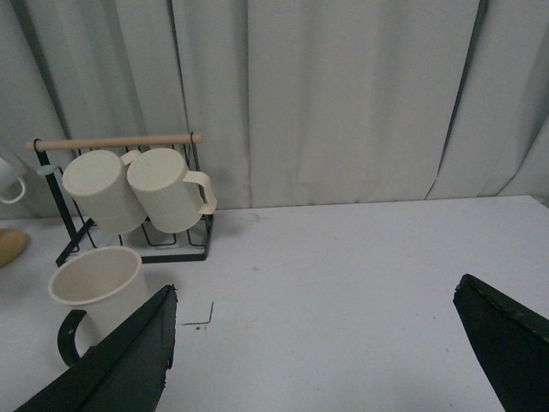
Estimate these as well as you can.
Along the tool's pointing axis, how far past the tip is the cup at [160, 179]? ~12 inches
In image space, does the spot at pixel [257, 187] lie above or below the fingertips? Above
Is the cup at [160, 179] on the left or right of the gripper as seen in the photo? Left
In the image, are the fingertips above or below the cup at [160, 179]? Below
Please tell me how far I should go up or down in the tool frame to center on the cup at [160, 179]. Down by 4 inches
